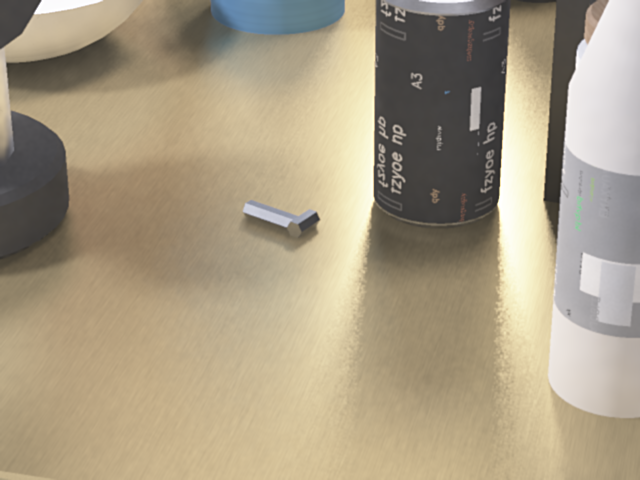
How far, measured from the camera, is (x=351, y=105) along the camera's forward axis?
40.67 inches

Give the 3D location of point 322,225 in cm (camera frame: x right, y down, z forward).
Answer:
(0.1, -0.7, 90.5)

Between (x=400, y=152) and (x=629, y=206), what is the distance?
0.199m

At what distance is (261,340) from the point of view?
80.9 centimetres

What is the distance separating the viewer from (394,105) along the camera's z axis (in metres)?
0.875

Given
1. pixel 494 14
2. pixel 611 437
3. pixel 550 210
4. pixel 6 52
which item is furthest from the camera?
pixel 6 52

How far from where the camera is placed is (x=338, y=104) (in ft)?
3.393

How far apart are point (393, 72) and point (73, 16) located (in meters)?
0.251

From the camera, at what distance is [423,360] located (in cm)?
79.4

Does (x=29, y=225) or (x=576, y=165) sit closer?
(x=576, y=165)

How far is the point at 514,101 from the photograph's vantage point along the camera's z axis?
1.037 m

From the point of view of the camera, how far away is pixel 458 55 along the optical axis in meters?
0.852

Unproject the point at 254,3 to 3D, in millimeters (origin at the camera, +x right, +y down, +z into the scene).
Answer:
(-41, -149, 1119)

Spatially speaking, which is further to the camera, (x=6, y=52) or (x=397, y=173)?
(x=6, y=52)

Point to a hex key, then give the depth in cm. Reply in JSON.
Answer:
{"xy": [282, 218], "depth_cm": 89.7}

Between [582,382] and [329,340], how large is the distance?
12.1 centimetres

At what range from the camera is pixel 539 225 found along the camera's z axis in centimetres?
90.5

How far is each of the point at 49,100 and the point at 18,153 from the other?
0.146m
